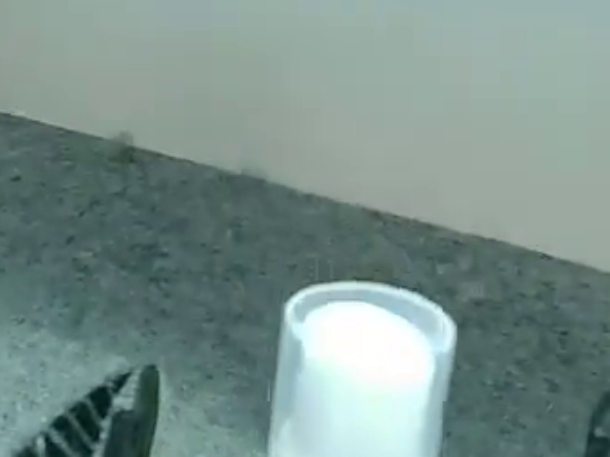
[request] Depth estimate for the surface at (186, 107), please. Measure in centimetres. Just the number.
[reply] 33.4
[request] Depth estimate for the surface at (92, 366), please. Measure in centimetres. Just the number.
[reply] 25.9
[request] Depth estimate for the surface at (60, 447), please. Measure in centimetres. Just the number.
[reply] 9.5
[request] Depth estimate for the surface at (522, 81), please. Measure in centimetres. Just the number.
[reply] 28.2
